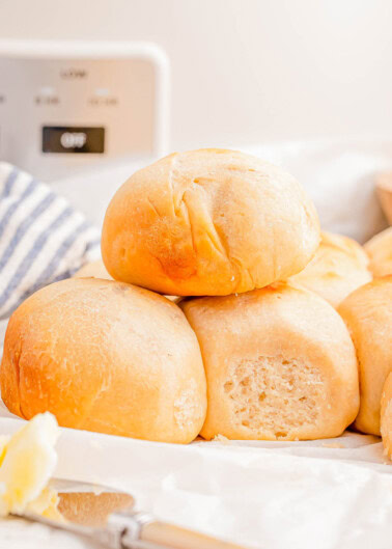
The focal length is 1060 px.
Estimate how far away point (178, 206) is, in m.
0.349
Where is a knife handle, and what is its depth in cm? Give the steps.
Pixel: (169, 537)
Endpoints: (124, 532), (244, 548)
Apparent span = sqrt((244 - 124)^2 + (548 - 532)^2) = 121 px
Real span ≈ 3.1 cm
Distance = focal length * real span / apparent span = 1060 * 3.1 / 121 = 27.2 cm
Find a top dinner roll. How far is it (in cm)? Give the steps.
Pixel: (210, 225)
Endpoints: (104, 231), (317, 219)
Apparent span = sqrt((317 - 104)^2 + (231 - 219)^2) = 213 px
Real span ≈ 7.1 cm
Distance = focal length * real span / apparent span = 1060 * 7.1 / 213 = 35.3 cm
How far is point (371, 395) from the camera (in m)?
0.360
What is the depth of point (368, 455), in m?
0.342
